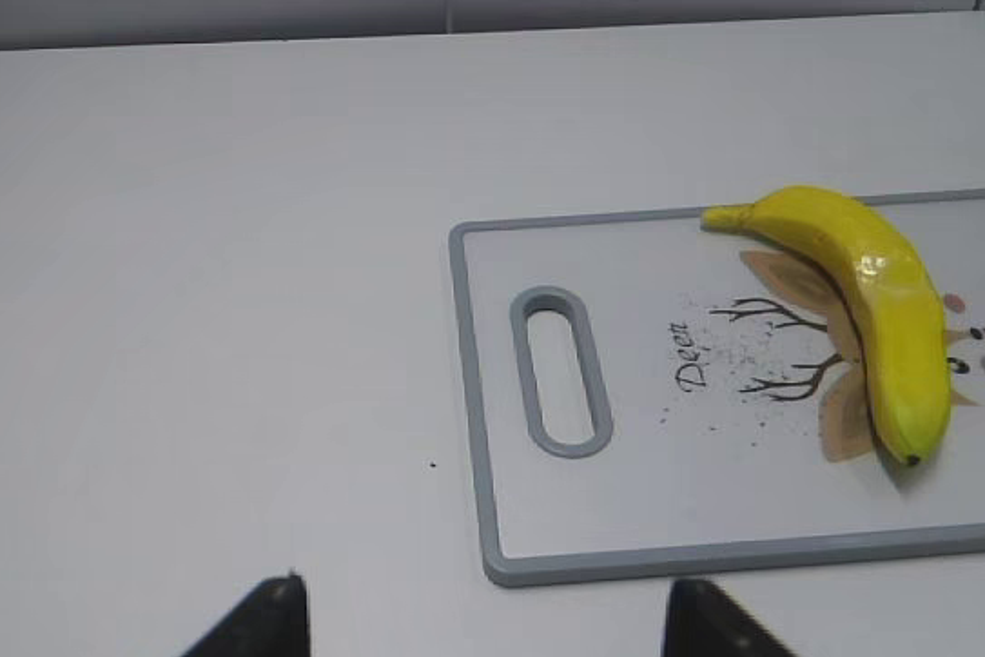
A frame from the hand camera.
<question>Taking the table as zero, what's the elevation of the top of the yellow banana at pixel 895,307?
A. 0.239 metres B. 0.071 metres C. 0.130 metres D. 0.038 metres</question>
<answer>D</answer>
